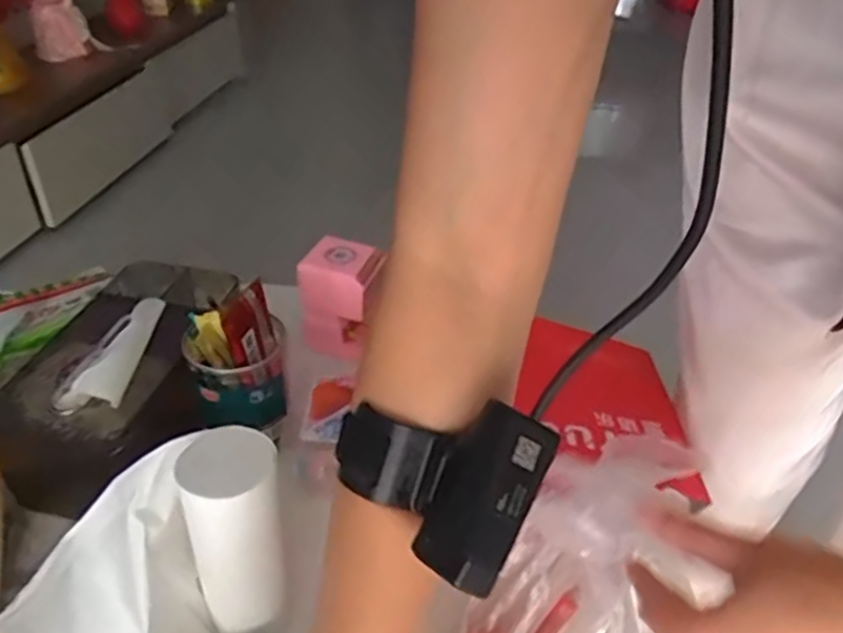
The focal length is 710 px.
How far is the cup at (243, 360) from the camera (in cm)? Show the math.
Endpoints: (258, 278), (258, 430)
Physical size ≈ 12.6 cm
Size in pixels = 430 - 278 = 152 px
Distance = focal length · physical size / size in pixels = 710 · 12.6 / 152 = 58.9 cm
